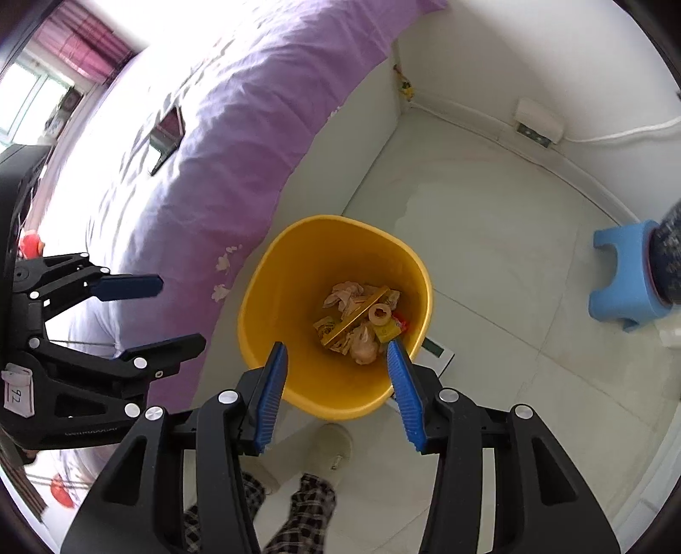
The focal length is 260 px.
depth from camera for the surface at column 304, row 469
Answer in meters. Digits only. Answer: 0.560
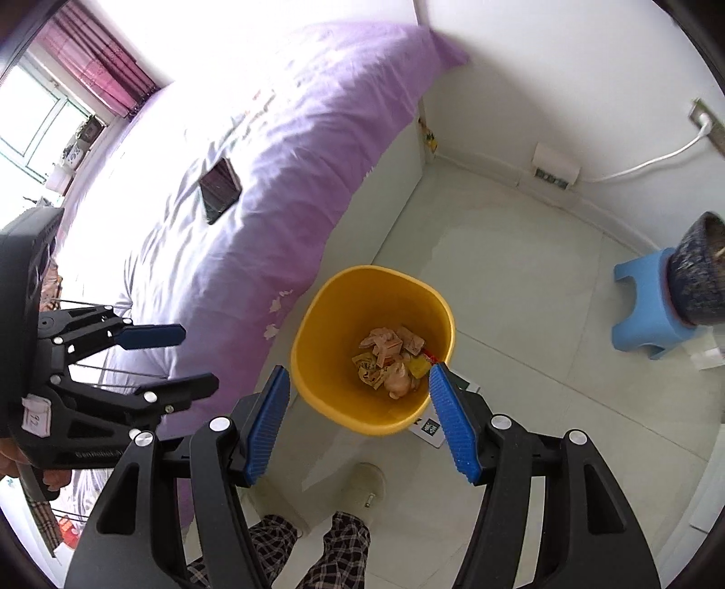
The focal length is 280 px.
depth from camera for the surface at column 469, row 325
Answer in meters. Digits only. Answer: 0.703
